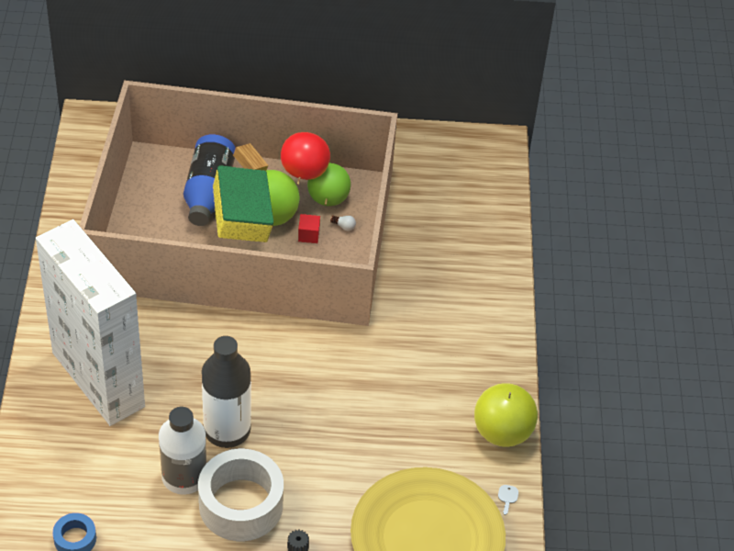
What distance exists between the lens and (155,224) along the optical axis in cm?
247.0

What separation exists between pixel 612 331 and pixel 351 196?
1006mm

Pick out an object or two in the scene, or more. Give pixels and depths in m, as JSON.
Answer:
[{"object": "bottle", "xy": [182, 451], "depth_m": 2.112}]

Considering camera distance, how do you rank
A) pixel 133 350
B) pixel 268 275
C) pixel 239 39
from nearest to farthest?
pixel 133 350 → pixel 268 275 → pixel 239 39

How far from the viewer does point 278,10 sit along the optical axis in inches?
97.67

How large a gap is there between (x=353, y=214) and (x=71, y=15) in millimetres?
504

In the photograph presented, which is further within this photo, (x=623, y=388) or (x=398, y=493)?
(x=623, y=388)

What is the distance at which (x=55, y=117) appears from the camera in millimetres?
3670

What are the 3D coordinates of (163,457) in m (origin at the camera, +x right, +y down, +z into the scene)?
(-0.253, 0.227, 2.137)

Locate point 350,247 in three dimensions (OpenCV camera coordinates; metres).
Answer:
(-0.023, -0.040, 2.461)

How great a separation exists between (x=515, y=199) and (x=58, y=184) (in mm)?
674

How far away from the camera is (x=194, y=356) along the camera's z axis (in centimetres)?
232.4

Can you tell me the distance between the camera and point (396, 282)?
2427 millimetres

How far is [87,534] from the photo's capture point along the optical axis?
83.28 inches

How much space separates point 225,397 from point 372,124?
538 millimetres

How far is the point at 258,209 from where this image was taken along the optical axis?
7.662 feet

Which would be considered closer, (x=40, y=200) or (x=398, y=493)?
(x=398, y=493)

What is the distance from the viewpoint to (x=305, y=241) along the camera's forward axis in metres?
2.461
